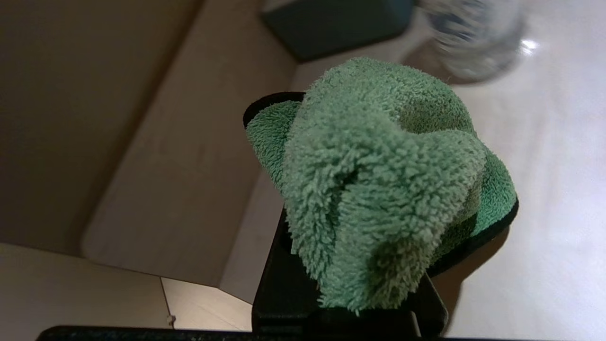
Question: Is the spot at <174, 74> at a shallower depth than the spot at <14, 167>? Format: JSON
Answer: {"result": false}

Question: From the camera, how far is the spot at <95, 84>? Give it in cm. Format: JSON
Answer: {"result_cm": 27}

Question: The spot at <454, 278> from the spot at <14, 167>, distance? Give it in cm. Format: JSON
Answer: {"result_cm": 34}

Question: closest to cam between the spot at <199, 158> and the spot at <454, 278>? Format: JSON
Answer: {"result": "spot at <454, 278>"}

Question: Depth to the spot at <576, 35>, please. Give it in cm. Format: JSON
Answer: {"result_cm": 24}

Question: Work out how far the spot at <416, 22> is from the camera's viewpoint. Give it in cm. Format: JSON
Answer: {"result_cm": 35}

